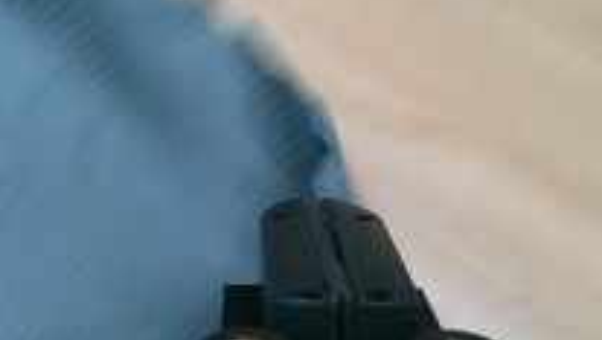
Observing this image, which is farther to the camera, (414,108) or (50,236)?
(414,108)

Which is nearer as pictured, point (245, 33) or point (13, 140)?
point (13, 140)

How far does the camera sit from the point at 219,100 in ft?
0.456

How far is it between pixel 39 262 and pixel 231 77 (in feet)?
0.196

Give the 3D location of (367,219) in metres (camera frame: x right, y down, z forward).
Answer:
(0.010, 0.008, 0.101)

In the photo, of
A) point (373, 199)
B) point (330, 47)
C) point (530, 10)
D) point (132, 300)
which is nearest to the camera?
point (132, 300)

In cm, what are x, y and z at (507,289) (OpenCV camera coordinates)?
(4.3, 2.5, 13.4)

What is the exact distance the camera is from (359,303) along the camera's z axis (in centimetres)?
7.5

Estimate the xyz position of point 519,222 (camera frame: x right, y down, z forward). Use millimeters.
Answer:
(48, 12, 143)

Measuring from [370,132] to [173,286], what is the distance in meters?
0.058

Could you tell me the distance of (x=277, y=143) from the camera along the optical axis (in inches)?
5.14

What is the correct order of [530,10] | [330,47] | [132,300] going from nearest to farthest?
[132,300], [330,47], [530,10]

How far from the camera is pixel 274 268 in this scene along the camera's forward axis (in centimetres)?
8.3

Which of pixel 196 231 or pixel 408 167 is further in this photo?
pixel 408 167

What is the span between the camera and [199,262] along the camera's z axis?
11.8cm

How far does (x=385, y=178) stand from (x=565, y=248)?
0.043 metres

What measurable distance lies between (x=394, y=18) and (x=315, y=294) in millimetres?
108

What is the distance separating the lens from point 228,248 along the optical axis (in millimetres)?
112

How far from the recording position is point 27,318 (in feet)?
0.366

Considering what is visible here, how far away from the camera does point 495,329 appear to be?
129mm

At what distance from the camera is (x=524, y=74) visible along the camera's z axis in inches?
6.58

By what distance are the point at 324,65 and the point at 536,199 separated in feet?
0.192

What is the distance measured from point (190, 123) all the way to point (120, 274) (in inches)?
1.46
